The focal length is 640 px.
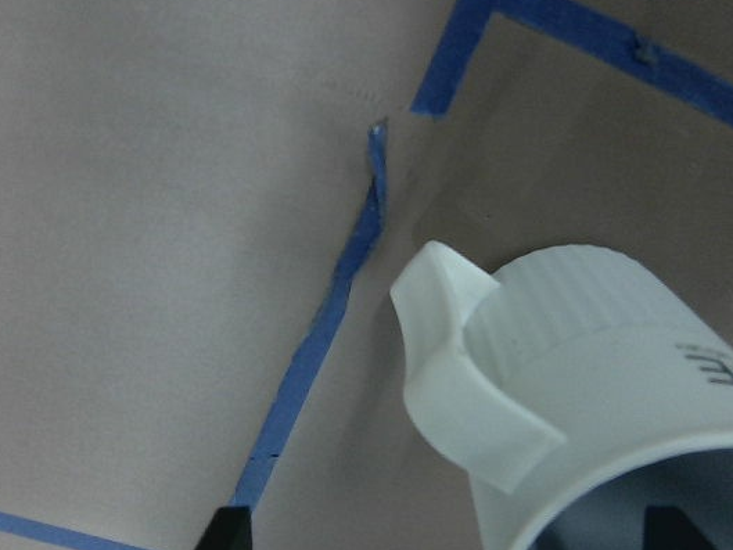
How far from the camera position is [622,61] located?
17.7 cm

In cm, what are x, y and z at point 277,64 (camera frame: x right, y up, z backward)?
(-2.4, 5.7, -17.6)

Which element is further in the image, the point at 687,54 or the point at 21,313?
the point at 21,313

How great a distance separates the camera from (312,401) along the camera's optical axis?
0.224m

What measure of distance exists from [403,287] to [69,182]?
10.0 cm

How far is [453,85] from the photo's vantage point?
17.9cm

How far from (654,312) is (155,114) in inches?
5.63

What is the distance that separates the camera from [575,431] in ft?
0.407

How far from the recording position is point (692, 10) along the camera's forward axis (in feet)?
0.564

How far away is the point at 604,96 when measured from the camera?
18.1cm

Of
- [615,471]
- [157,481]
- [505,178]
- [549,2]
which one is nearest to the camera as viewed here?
[615,471]

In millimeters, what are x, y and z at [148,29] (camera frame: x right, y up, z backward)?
(-57, 64, -172)

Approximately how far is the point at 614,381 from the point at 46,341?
0.173 m

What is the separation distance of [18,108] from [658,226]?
0.189 m

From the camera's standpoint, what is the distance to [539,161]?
0.189 m

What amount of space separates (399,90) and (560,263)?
68 millimetres

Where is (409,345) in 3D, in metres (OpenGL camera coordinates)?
(0.010, -0.017, -0.155)

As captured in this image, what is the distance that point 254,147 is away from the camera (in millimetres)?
186

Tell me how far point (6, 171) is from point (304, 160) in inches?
3.31

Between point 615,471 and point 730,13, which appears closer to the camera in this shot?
point 615,471

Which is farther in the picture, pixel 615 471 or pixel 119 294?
pixel 119 294

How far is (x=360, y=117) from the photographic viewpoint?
0.183m

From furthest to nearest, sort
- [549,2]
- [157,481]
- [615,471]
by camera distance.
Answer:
[157,481] → [549,2] → [615,471]
